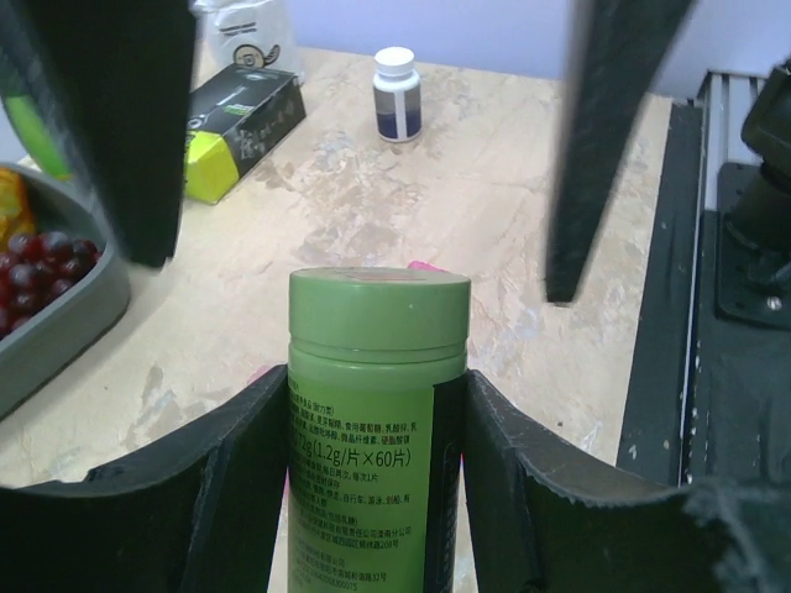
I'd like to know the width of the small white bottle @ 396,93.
50 millimeters.
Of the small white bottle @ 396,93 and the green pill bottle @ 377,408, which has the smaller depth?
The green pill bottle.
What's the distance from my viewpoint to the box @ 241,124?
493 millimeters.
